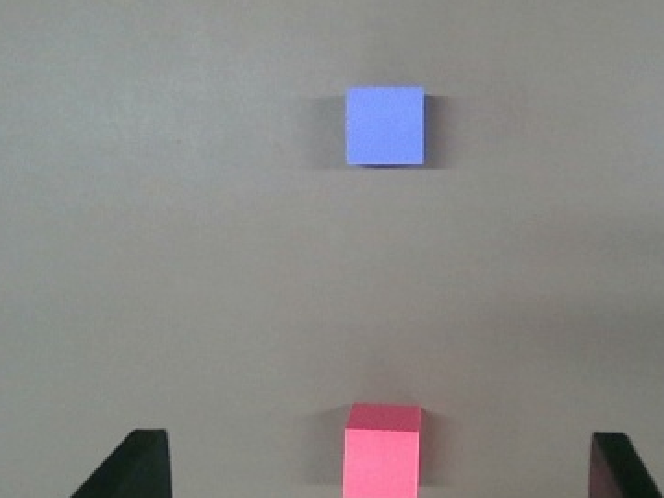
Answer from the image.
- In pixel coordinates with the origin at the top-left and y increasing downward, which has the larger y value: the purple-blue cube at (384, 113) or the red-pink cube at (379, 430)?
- The red-pink cube.
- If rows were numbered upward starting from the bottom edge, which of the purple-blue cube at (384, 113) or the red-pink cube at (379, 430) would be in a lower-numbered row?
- The red-pink cube.
